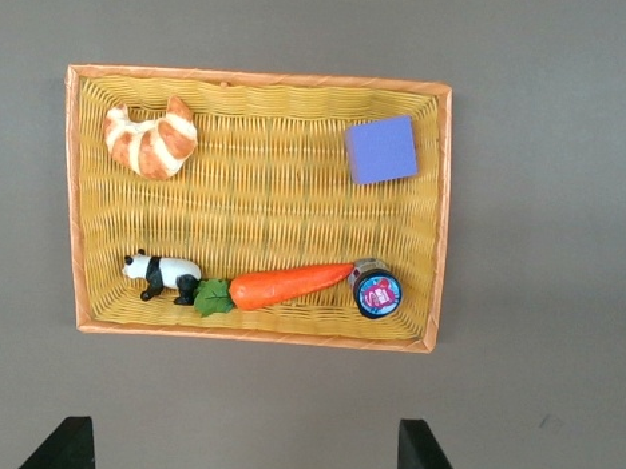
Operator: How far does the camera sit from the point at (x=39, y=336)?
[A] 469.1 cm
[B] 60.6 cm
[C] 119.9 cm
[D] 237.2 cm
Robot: B
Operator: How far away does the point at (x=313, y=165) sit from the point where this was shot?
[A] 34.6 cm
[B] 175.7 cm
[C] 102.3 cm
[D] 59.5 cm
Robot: D
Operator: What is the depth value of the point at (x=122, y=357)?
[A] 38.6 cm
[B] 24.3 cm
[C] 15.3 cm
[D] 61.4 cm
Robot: D
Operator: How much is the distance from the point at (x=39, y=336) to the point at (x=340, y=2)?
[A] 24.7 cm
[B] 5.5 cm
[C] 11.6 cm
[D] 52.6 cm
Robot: D
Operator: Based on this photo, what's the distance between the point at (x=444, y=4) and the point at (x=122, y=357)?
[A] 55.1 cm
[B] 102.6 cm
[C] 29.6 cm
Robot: A
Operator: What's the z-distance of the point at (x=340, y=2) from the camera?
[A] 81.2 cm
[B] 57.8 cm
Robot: B
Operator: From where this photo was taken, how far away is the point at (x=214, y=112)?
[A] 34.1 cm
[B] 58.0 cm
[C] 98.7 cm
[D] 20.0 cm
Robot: B
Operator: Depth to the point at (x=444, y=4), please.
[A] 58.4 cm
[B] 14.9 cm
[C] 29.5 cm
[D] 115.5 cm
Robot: A
